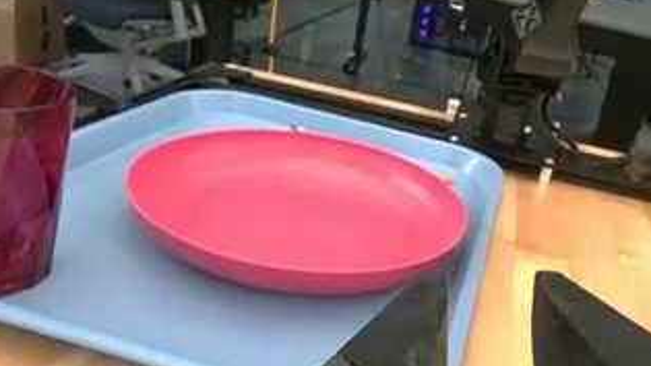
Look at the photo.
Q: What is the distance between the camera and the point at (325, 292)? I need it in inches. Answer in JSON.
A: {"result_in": 16.8}
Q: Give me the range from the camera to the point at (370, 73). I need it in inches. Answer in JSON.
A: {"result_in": 153.2}
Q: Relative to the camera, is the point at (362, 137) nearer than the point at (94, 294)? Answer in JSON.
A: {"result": false}
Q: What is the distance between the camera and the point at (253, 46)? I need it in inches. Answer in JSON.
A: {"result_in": 127.9}
